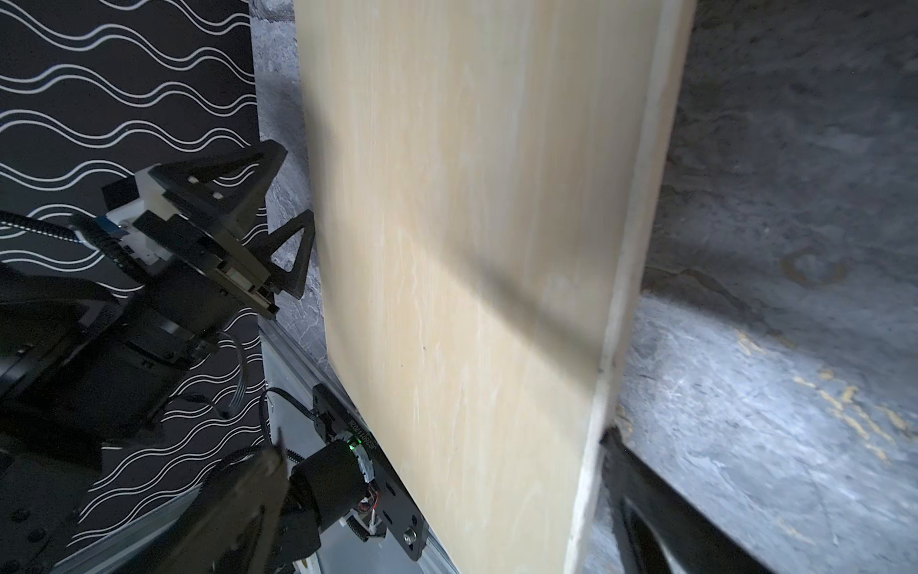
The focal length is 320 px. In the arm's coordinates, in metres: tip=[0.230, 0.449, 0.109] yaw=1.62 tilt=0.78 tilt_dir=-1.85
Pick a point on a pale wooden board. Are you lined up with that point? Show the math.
Pale wooden board: at (489, 114)
Spot straight below the gripper: (524, 398)
Gap right in the picture ≈ -0.020 m
Gap up in the picture ≈ 0.099 m
Picture right, in the arm's axes = (cos(yaw), sin(yaw)) = (cos(1.62), sin(1.62)) = (-0.049, 0.999)
Picture up, in the arm's axes = (-sin(yaw), cos(yaw)) = (-0.999, -0.049)
Move = gap right × picture right + gap up × picture up = -0.020 × (-0.049, 0.999) + 0.099 × (-0.999, -0.049) = (-0.098, -0.025) m
Goal = tip + move = (0.230, 0.449) + (-0.098, -0.025) = (0.132, 0.424) m
Distance to move = √((-0.098)² + (-0.025)²) = 0.101 m
Lined up (within 0.02 m)? 0.101 ≥ 0.02, so no
